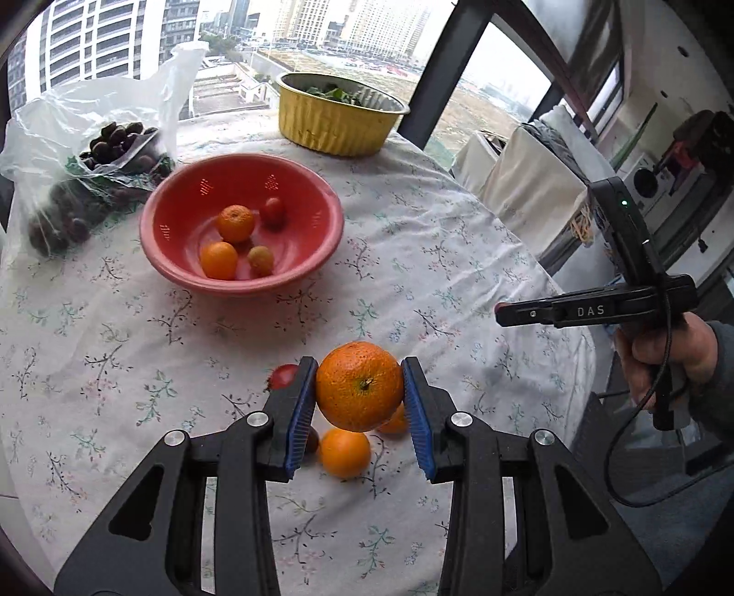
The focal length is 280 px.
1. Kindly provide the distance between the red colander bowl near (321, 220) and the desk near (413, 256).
Roughly 131 millimetres
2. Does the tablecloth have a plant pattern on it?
Yes, it does.
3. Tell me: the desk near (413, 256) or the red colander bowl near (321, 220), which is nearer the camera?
The red colander bowl
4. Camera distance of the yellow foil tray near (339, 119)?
Roughly 369 millimetres
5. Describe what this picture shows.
A black gripper holds an orange above a table with a floral cloth, where there are more fruits, a red bowl, a yellow container and a clear plastic bag of dark round items, with city buildings visible through the windows.
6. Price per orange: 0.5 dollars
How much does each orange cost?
Each orange costs 0.5 dollars.
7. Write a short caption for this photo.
A gripper picks up an orange at a table by the window.
